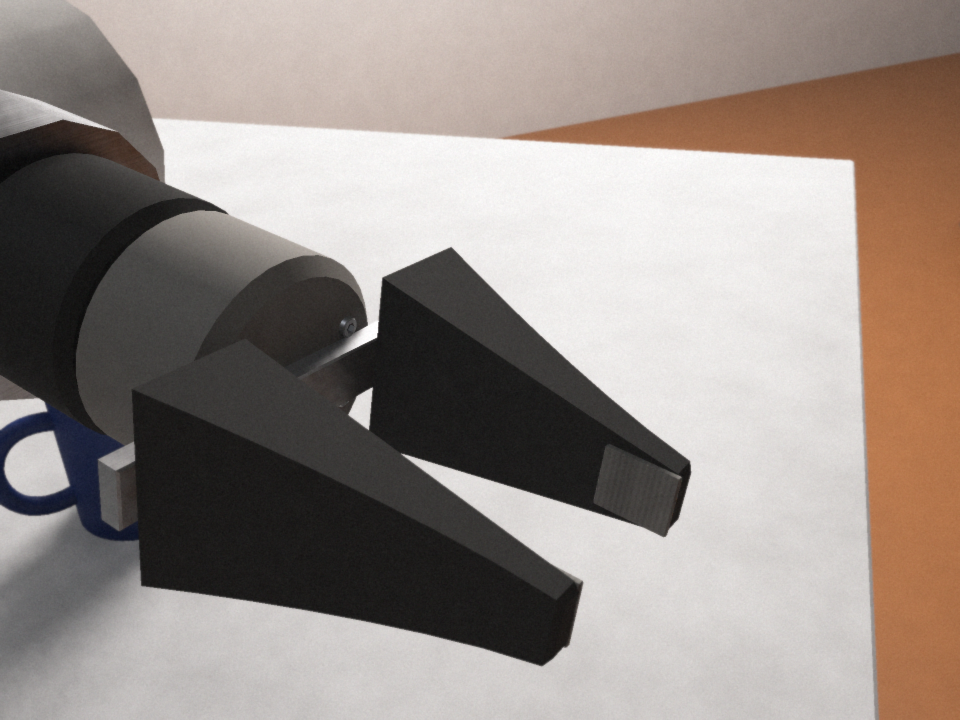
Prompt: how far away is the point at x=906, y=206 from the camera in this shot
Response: about 279.9 cm

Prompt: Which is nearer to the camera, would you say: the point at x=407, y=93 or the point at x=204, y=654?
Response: the point at x=204, y=654

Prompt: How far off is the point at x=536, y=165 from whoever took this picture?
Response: about 97.8 cm

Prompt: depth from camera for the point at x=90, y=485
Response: about 50.7 cm

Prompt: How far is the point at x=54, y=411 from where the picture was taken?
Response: about 49.1 cm

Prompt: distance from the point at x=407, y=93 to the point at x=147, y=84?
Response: about 78.8 cm

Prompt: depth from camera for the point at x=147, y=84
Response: about 287.6 cm

